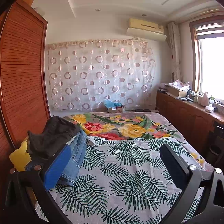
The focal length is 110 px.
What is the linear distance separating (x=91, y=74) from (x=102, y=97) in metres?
0.487

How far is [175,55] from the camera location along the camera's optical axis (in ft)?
5.403

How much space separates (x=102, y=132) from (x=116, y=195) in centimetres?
84.3

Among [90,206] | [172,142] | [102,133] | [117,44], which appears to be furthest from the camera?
[117,44]

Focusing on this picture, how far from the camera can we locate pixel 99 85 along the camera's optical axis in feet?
6.470

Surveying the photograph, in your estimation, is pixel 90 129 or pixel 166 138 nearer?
pixel 166 138

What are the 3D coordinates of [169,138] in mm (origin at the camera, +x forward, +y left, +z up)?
(524, -325, -150)

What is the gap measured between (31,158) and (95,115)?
1.161m

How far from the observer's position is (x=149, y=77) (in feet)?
6.575

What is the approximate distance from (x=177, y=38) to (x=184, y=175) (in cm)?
248.2

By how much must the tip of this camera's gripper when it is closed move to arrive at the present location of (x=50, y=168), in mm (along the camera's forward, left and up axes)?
(-64, 53, -4)

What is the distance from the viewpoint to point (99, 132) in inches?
43.06

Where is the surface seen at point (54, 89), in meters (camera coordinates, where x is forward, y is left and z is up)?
(1.864, 1.141, 0.460)

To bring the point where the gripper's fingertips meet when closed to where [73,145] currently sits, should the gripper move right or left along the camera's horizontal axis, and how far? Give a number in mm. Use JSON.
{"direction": "left", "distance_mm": 140}

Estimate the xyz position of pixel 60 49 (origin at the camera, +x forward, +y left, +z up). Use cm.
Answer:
(162.4, 98.9, 121.0)

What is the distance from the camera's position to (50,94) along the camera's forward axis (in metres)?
1.887

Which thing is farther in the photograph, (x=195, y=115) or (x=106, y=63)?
(x=106, y=63)

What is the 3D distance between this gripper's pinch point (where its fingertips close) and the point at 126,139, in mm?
439

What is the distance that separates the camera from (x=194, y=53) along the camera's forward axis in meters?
1.225

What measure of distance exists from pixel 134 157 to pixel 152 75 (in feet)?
6.523

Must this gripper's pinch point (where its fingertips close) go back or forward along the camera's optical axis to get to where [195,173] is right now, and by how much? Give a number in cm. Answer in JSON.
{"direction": "back", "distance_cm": 7.8}

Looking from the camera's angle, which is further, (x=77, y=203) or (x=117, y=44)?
(x=117, y=44)

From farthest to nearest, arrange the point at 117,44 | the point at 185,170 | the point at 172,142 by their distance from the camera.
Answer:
the point at 117,44 → the point at 172,142 → the point at 185,170

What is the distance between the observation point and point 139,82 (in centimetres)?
202.3

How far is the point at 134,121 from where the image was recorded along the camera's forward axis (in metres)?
1.297

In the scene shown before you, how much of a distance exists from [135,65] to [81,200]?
2126 millimetres

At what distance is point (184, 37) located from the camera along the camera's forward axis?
4.447 ft
